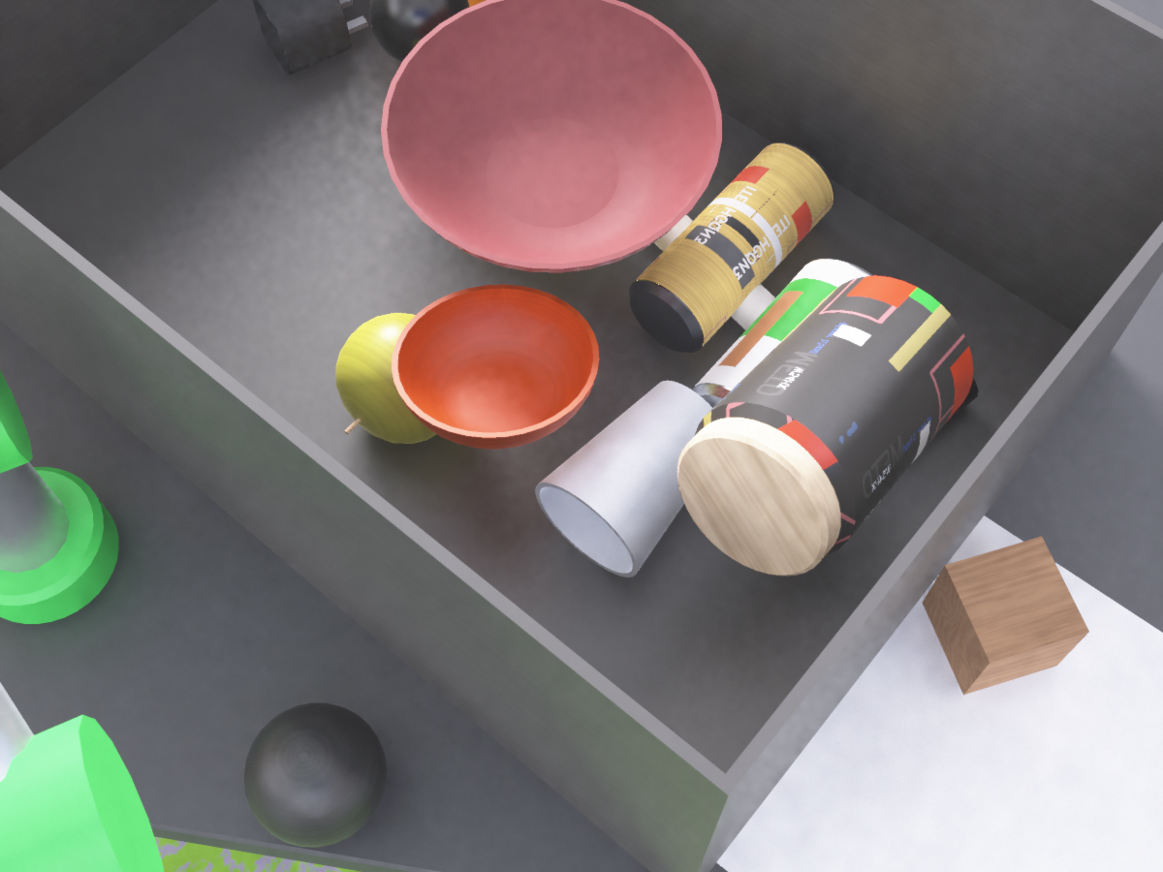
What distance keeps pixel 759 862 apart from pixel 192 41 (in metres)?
0.62

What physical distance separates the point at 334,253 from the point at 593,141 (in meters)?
0.18

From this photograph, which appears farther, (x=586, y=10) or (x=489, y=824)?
(x=586, y=10)

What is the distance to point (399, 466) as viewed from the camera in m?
0.77

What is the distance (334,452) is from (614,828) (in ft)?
0.86

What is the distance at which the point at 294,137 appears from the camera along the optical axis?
0.88m

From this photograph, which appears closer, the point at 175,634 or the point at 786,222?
the point at 175,634

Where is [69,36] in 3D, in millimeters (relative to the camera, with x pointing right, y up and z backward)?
(-311, 243, -846)

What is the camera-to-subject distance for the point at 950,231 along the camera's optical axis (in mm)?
820

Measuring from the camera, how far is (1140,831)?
0.68 meters

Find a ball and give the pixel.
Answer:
[315,774]

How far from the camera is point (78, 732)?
365 mm

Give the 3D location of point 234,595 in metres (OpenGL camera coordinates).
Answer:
(-0.184, -0.085, -0.739)

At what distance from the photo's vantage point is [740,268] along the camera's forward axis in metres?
0.78

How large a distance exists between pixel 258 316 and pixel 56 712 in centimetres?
24.9

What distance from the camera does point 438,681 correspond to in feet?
2.27

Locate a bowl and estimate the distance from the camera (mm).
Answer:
[495, 365], 733 mm

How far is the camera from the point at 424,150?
2.428 ft

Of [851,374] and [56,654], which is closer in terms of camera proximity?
[851,374]
